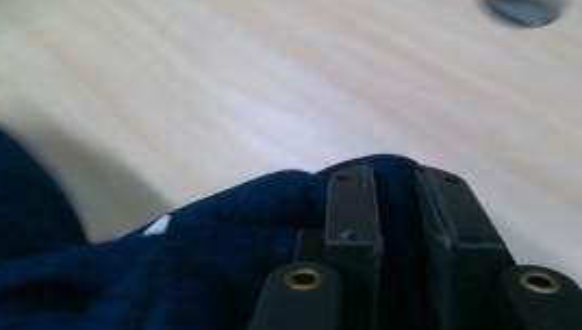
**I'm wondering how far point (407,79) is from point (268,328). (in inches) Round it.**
8 inches

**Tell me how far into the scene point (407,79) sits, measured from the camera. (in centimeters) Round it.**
25 centimeters

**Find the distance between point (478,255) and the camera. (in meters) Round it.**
0.07 meters

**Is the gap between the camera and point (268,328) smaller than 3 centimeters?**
nope

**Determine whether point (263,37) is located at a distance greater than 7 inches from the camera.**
yep

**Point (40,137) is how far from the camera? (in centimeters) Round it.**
26 centimeters

